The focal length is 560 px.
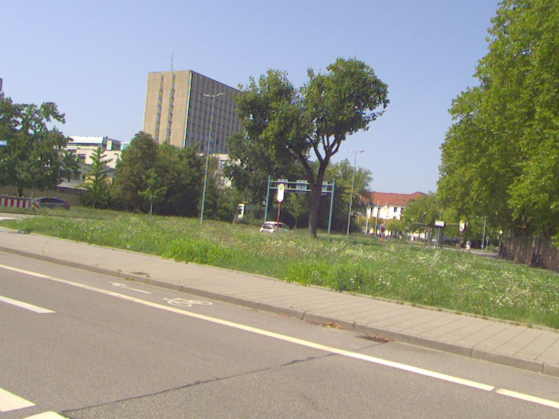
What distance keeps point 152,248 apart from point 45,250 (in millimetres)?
2910

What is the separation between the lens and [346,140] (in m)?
33.0

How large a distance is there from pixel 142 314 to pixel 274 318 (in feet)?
7.56

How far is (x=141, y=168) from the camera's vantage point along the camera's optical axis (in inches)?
3000

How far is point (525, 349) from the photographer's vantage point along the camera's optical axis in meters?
8.33

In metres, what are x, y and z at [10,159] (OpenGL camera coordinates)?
(-26.95, 4.83, -58.36)

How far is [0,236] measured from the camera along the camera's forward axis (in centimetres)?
1848

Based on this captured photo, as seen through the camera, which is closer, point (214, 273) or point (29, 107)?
point (214, 273)

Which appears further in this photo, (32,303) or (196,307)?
(196,307)

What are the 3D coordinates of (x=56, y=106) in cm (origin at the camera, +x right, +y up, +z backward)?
(-2533, 1122, -6609)

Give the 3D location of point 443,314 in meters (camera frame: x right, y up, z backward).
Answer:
(3.28, -2.03, -10.95)

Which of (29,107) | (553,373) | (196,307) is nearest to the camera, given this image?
(553,373)

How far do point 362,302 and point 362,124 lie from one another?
71.2ft

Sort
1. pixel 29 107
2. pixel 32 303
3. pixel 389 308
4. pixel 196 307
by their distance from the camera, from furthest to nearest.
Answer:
pixel 29 107 > pixel 389 308 > pixel 196 307 > pixel 32 303

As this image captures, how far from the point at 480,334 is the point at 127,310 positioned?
19.0 feet

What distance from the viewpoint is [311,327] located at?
9.06 metres

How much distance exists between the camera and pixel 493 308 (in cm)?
1114

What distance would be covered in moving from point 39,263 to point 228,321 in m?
7.10

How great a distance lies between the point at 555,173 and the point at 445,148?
754 inches

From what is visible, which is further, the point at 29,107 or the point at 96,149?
the point at 96,149

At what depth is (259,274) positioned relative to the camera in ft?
46.9

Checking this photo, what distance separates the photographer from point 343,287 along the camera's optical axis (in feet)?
41.8

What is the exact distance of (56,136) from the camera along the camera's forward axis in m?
62.1
